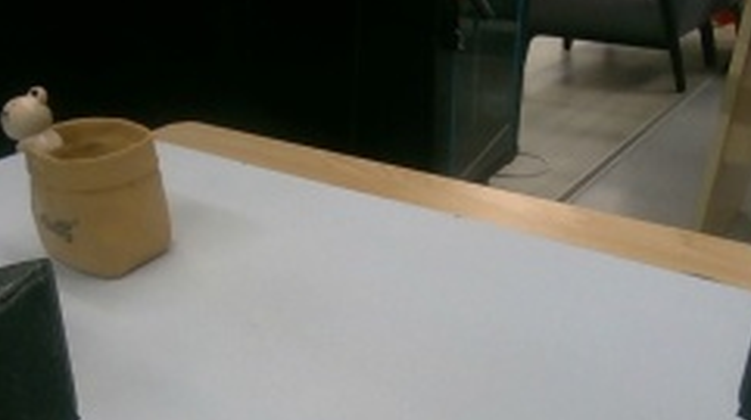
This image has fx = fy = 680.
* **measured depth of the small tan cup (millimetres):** 382
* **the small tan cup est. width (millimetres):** 76
